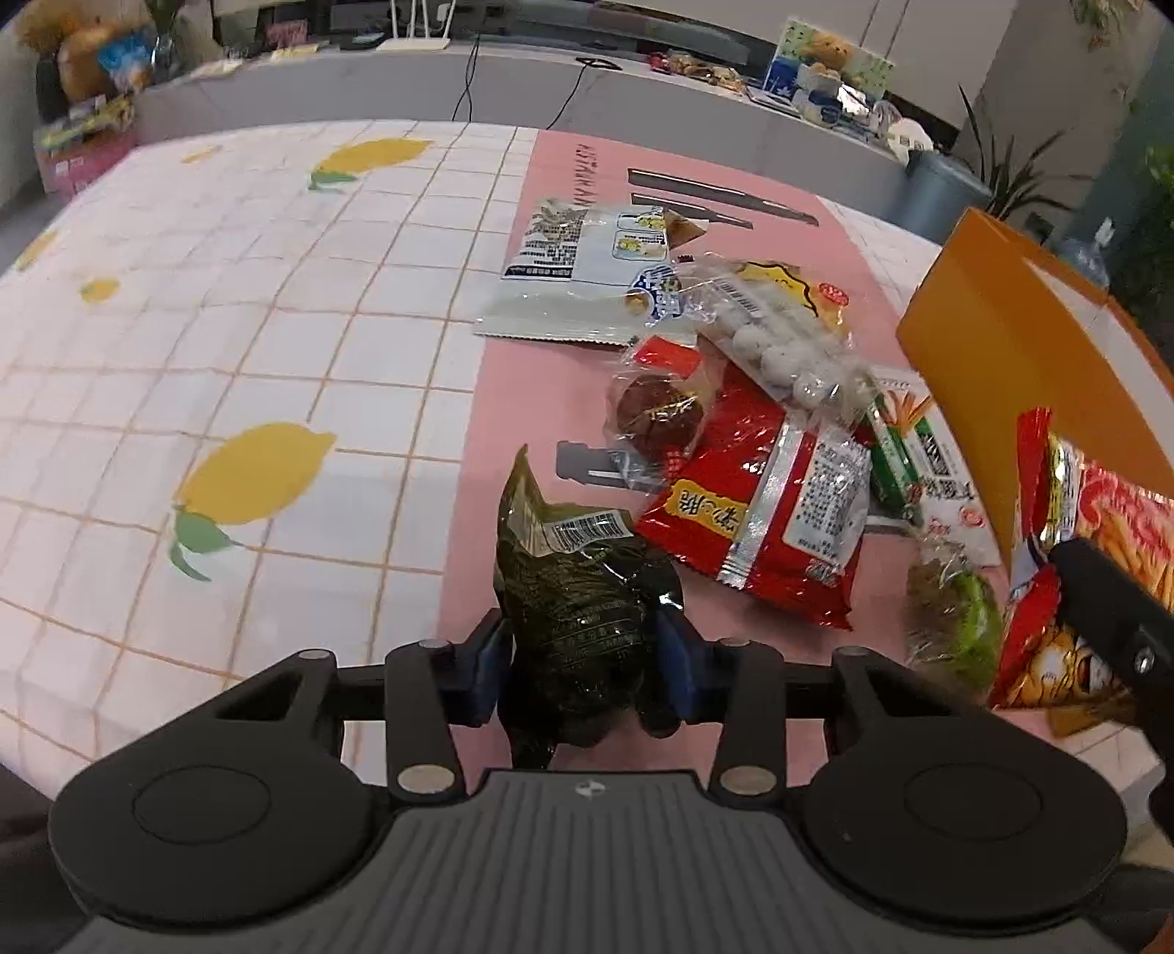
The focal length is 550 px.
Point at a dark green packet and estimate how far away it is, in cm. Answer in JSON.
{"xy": [580, 588], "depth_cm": 12.9}
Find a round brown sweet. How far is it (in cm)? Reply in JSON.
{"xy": [658, 415], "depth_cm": 20.3}
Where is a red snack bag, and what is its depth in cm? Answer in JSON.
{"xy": [764, 511], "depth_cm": 19.1}
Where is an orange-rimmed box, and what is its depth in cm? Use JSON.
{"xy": [1004, 332], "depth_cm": 22.5}
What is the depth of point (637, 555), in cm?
13.6
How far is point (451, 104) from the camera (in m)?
1.14
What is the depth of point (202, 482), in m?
0.18
